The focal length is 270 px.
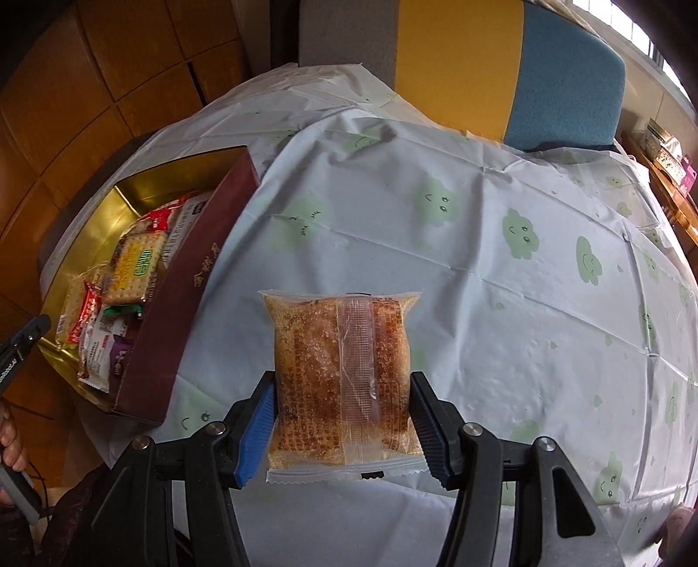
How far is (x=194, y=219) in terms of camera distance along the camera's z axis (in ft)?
0.764

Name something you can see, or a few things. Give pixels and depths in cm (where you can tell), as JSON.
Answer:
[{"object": "gold tin", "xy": [94, 227]}, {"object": "cloud-printed tablecloth", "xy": [502, 271], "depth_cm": 20.3}, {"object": "clear-wrapped brown pastry packet", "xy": [343, 380]}]

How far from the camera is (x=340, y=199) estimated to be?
24.5 cm

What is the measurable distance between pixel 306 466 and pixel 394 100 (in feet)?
2.709

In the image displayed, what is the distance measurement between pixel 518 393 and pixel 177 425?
25.2 cm

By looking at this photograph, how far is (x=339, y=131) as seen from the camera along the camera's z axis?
0.303 meters

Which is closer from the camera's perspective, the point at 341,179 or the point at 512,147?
the point at 341,179

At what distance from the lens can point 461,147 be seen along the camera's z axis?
0.283 metres

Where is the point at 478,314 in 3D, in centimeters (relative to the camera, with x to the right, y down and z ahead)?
(10.3, 0.7, 18.6)

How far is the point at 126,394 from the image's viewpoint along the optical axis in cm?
12.4

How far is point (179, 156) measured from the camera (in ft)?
1.193

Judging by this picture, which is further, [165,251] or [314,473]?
[165,251]

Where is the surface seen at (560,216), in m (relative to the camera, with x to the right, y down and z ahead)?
(0.259, -0.105, 0.228)

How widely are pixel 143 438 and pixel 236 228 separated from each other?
0.715 feet

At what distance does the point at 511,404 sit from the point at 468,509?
0.143 metres

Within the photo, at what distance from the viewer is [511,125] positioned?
555 millimetres

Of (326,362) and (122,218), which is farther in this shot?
(122,218)

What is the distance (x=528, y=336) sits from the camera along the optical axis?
0.575 feet
